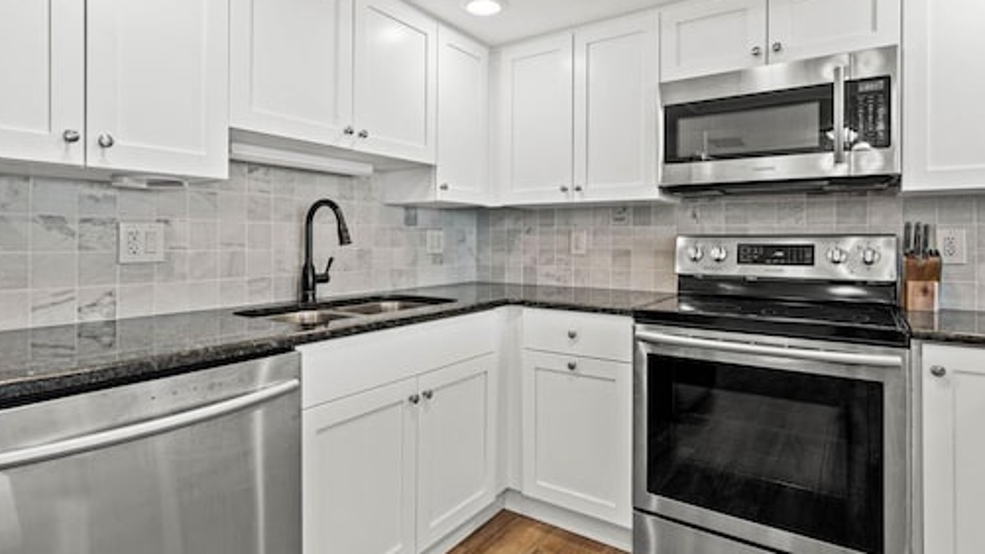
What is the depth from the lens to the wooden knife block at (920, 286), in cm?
196.7
